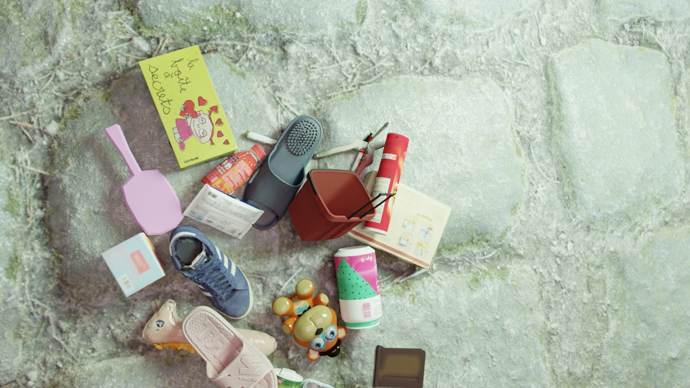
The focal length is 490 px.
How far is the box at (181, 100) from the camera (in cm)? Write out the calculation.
Edges: (168, 53), (210, 160)
Actual span parallel to the image plane ≈ 22.9 cm
Span in pixels = √((210 − 168)² + (160 − 53)²) = 115 px
Distance from the camera = focal length × actual span ÷ span in pixels = 490 × 22.9 ÷ 115 = 97.6 cm
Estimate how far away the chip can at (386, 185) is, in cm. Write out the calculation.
Edges: (398, 133), (374, 232)
Actual span parallel to the image plane ≈ 21.6 cm
Span in pixels = √((398 − 374)² + (232 − 133)²) = 102 px
Distance from the camera = focal length × actual span ÷ span in pixels = 490 × 21.6 ÷ 102 = 103.8 cm
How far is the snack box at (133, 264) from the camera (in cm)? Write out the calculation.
Edges: (122, 241), (147, 285)
Actual span parallel to the image plane ≈ 9.6 cm
Span in pixels = √((147 − 122)² + (285 − 241)²) = 51 px
Distance from the camera = focal length × actual span ÷ span in pixels = 490 × 9.6 ÷ 51 = 92.2 cm
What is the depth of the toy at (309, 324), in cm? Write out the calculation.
Edges: (291, 295), (337, 355)
Actual span parallel to the image plane ≈ 15.8 cm
Span in pixels = √((337 − 291)² + (355 − 295)²) = 76 px
Distance from the camera = focal length × actual span ÷ span in pixels = 490 × 15.8 ÷ 76 = 101.9 cm
